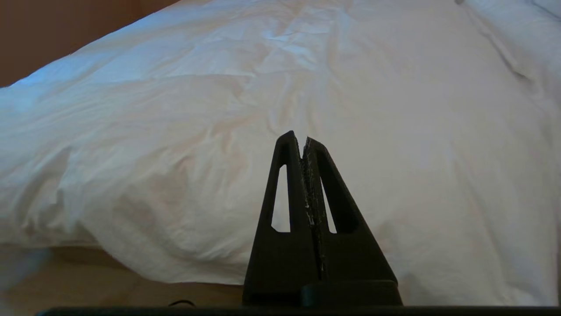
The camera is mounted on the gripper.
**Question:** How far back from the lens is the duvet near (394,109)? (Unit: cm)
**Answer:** 46.9 cm.

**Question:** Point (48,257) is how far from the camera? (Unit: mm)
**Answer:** 1144 mm.

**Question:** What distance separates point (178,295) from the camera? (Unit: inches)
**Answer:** 37.5 in.

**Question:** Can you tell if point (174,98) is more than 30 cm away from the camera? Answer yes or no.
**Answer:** Yes.

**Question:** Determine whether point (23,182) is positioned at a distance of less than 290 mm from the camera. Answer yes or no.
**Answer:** No.

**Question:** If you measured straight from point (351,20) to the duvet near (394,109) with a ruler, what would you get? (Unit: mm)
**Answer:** 496 mm.

